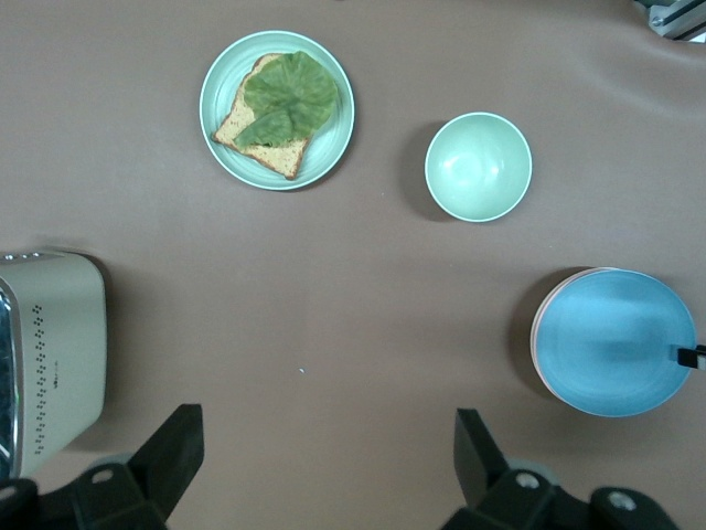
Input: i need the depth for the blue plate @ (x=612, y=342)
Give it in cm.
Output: 59.7 cm
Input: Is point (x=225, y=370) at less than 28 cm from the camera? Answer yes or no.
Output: no
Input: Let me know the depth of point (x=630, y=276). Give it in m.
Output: 0.575 m
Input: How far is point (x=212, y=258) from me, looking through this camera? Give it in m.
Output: 0.588 m
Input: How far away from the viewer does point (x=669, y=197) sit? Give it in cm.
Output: 59.2 cm
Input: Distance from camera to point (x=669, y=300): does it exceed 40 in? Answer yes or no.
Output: no
